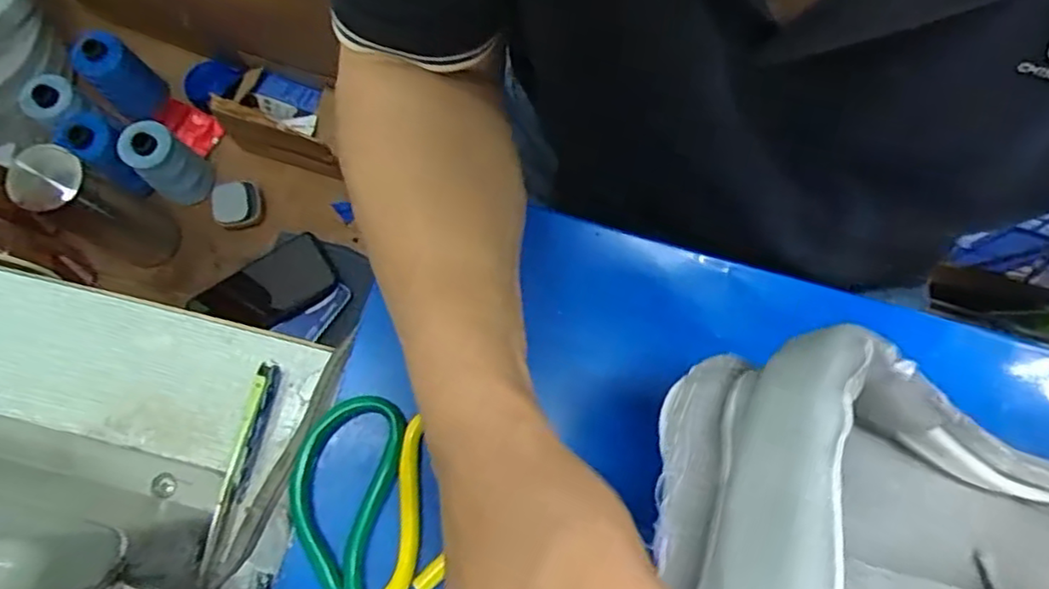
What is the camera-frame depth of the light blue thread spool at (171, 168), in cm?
75.5
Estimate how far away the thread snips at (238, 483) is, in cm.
36.7
